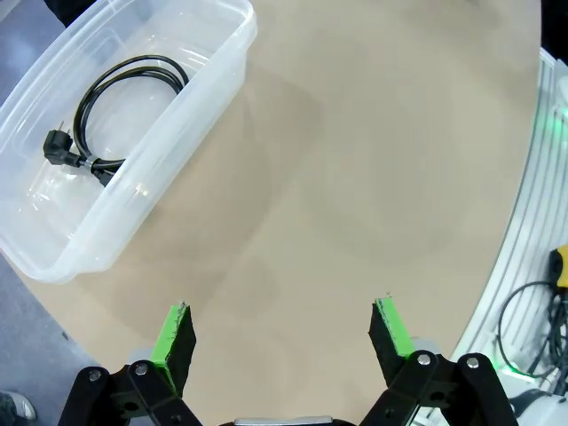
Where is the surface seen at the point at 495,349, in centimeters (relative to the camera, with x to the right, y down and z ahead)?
(36.8, 22.7, 44.0)

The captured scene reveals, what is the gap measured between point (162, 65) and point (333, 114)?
23.1 cm

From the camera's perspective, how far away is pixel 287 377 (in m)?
0.303

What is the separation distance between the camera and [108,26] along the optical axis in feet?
1.018

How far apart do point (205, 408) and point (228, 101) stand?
1.136 ft

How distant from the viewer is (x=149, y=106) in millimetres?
356

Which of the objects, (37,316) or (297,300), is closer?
(297,300)

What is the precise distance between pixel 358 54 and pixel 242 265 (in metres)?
0.316

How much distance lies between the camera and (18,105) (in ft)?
0.836

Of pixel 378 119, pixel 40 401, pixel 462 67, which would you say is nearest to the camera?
pixel 378 119

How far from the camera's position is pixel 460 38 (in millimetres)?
415

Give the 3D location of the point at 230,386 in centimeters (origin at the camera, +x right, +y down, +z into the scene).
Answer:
(-5.5, 17.4, 29.9)

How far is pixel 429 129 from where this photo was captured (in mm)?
371

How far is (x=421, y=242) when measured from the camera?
0.338m

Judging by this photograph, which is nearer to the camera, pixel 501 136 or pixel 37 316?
pixel 501 136

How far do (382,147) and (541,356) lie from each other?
0.496m

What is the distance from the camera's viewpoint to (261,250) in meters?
0.332

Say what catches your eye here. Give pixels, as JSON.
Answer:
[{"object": "stored cable", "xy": [133, 63]}]
